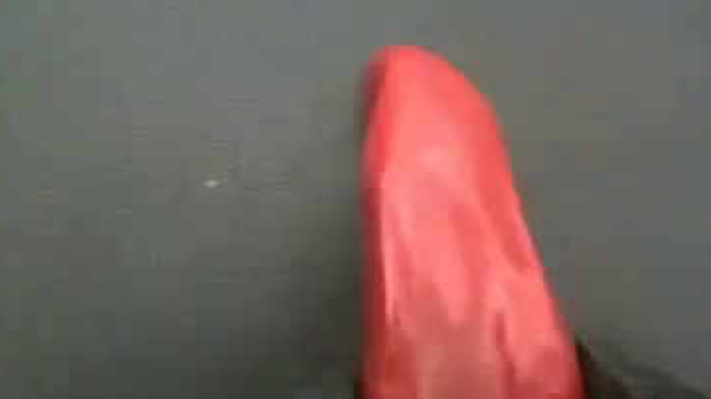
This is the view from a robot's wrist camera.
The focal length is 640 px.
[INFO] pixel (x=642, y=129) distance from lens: 120 mm
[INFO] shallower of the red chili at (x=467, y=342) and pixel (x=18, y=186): the red chili at (x=467, y=342)
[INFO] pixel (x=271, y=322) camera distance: 116 mm
